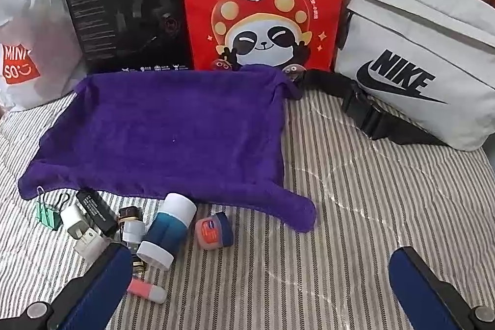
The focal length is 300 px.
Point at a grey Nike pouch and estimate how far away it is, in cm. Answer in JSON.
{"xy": [437, 63], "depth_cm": 33.4}
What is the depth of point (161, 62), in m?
0.48
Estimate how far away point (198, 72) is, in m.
0.44
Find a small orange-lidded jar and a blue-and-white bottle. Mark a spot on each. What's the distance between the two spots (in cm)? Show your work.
Small orange-lidded jar: at (213, 230), depth ≈ 29.1 cm
Blue-and-white bottle: at (167, 230), depth ≈ 27.9 cm
Offset in the image plane ≈ 4.4 cm
Depth offset = 29.1 - 27.9 = 1.2 cm
Straight-line distance = √(offset in the image plane² + depth offset²) = √(4.4² + 1.2²) = 4.6 cm
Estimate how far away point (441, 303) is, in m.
0.07
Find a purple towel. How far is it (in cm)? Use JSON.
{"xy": [167, 131], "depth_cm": 40.5}
